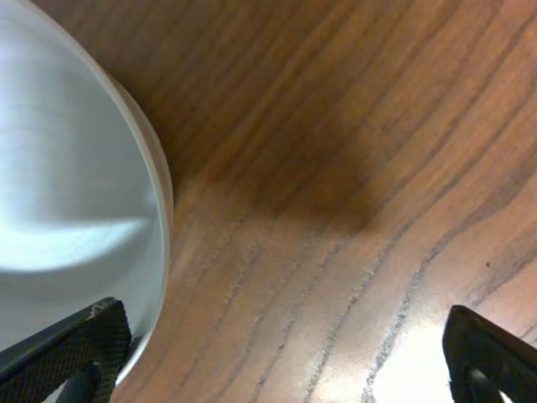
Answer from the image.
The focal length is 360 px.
[request] Can you tell me how I should move the hand, sideways, vertically and forward or back, to get to the white bowl at <49, 197> (inches)? No need to be exact.
[reply] Left 3 inches, then up 1 inch, then forward 2 inches
